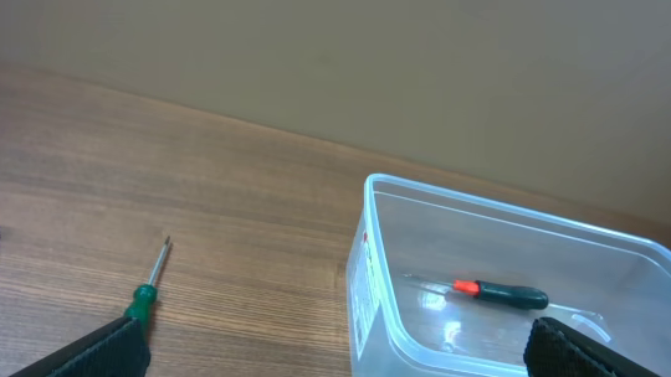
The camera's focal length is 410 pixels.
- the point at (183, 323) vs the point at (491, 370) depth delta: 84 mm
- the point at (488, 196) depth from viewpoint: 615 mm
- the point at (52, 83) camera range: 532 mm
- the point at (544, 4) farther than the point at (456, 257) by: 156 mm
